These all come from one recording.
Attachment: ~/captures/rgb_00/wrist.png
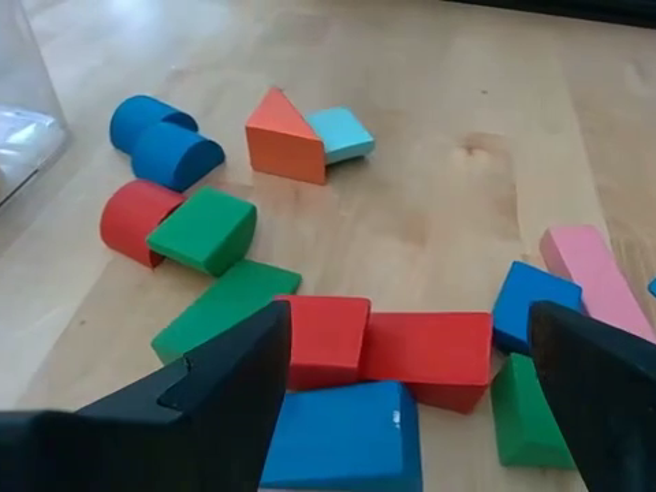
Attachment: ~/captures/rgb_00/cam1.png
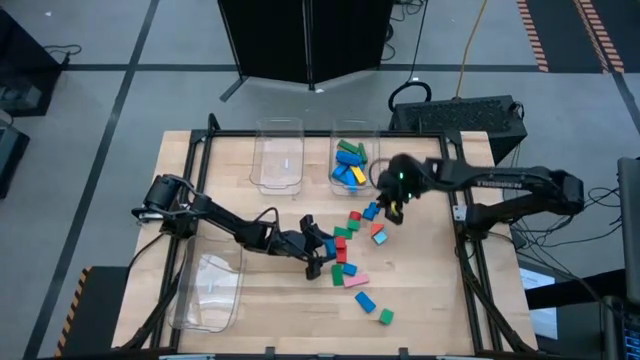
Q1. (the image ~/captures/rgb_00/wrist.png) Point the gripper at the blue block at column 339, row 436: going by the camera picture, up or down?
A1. I'd say down.

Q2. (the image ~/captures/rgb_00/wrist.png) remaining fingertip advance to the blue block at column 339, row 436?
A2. About 13 mm along the axis.

